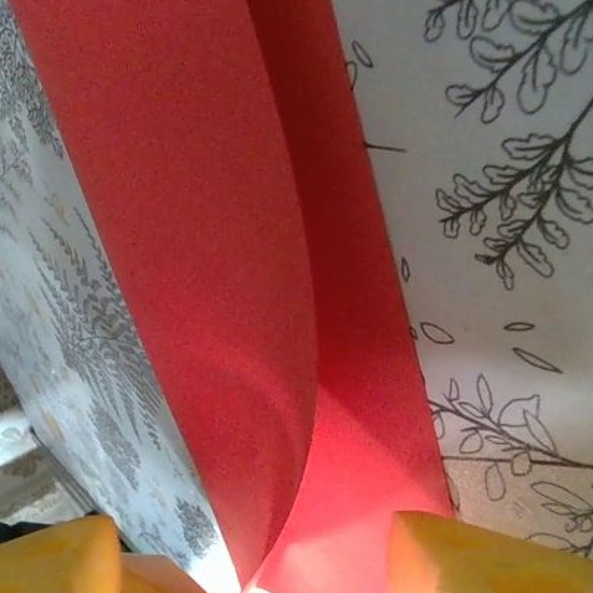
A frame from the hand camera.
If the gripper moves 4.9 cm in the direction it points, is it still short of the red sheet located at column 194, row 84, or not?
no

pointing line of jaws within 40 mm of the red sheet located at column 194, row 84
no

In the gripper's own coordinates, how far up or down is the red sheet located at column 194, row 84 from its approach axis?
6.7 cm up

